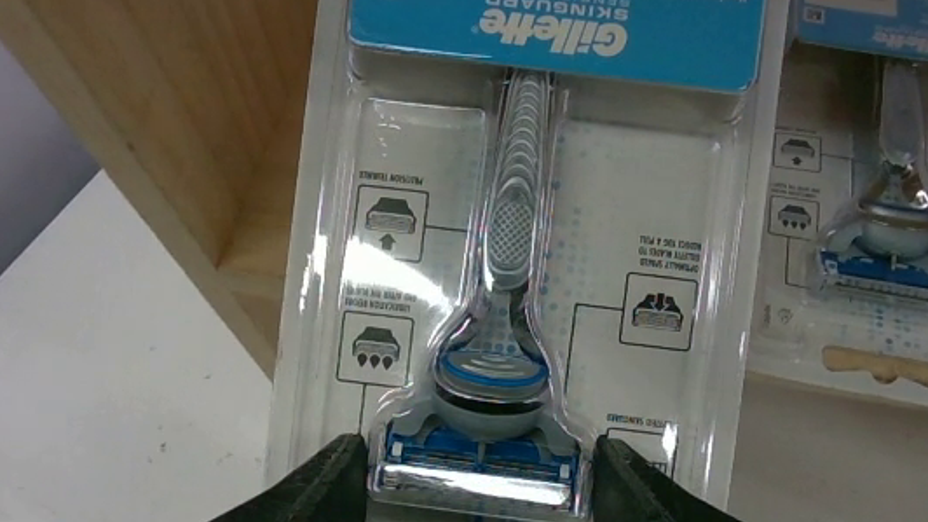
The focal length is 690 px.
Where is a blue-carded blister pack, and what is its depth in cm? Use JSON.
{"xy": [634, 9], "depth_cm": 13.0}
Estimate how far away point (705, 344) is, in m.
0.15
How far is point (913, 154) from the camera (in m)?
0.22
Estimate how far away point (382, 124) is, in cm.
14.8
